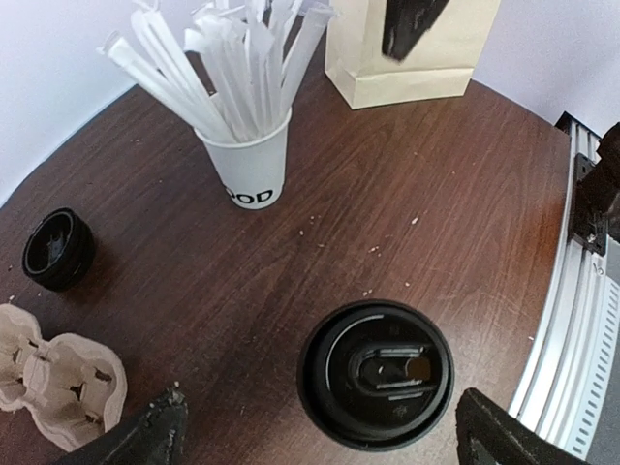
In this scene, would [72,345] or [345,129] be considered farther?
[345,129]

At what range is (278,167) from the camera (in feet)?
1.003

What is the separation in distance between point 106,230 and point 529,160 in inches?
23.09

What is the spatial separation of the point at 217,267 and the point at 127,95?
1.273ft

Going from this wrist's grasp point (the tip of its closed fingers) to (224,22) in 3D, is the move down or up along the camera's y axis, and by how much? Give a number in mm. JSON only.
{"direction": "up", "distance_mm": 161}

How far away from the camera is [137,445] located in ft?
0.205

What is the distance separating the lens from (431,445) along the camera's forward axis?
0.784ft

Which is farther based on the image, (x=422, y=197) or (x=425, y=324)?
(x=422, y=197)

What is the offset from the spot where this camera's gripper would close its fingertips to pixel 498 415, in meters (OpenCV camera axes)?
(0.048, -0.006, -0.022)

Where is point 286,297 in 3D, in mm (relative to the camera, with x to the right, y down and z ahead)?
(-30, 52, 303)

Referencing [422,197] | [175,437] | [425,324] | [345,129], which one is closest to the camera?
[175,437]

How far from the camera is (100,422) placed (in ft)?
0.757

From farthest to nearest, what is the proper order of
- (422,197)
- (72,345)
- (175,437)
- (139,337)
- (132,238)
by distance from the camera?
(422,197)
(132,238)
(139,337)
(72,345)
(175,437)

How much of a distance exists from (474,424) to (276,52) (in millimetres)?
202

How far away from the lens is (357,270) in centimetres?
31.9

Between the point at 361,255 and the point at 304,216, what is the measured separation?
0.074 metres

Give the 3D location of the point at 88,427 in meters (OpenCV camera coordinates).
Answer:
(-0.210, 0.170, 0.214)

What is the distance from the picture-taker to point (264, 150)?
0.265 metres

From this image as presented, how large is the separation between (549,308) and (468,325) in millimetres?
114

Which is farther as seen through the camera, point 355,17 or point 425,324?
point 355,17

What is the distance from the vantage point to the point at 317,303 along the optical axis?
0.302 metres

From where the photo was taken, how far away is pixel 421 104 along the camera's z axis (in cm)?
45.4

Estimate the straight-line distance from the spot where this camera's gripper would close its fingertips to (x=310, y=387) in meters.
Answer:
0.071

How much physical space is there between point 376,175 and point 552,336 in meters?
0.278

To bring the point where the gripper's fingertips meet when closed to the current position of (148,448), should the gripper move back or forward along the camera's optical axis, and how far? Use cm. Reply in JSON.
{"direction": "back", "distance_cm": 2.4}

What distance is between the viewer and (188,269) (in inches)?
12.33

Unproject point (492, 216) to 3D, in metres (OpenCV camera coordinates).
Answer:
(0.211, -0.031, 0.358)
